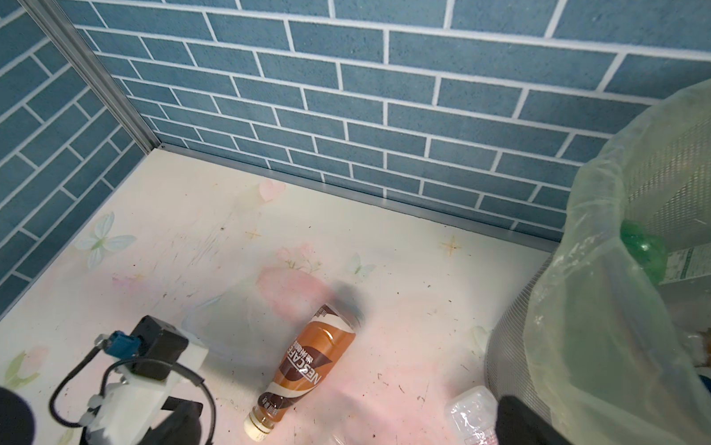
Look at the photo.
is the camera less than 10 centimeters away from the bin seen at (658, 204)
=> no
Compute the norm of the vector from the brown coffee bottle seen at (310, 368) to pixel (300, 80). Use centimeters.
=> 35.6
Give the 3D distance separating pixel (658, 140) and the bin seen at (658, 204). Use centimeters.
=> 9.6
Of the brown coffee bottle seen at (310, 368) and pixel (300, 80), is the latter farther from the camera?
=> yes
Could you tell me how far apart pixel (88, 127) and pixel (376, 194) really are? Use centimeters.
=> 57.3
